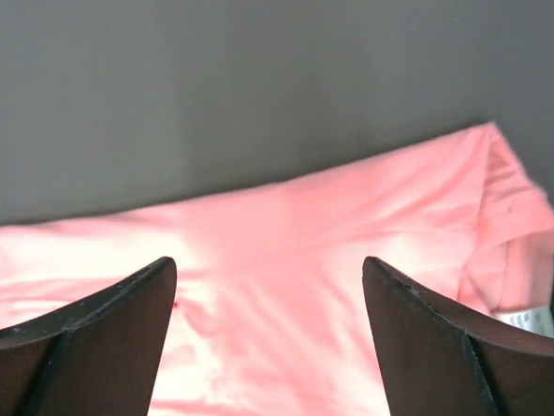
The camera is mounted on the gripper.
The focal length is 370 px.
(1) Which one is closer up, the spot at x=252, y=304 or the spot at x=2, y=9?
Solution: spot at x=252, y=304
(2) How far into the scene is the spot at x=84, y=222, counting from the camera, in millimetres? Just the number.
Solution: 330
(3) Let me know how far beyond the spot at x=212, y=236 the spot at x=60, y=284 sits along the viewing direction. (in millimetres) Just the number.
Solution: 51
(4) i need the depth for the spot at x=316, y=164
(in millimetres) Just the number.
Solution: 271
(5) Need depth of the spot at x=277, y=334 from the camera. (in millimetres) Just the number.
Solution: 284
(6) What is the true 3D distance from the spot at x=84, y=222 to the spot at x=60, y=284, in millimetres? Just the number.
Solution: 68
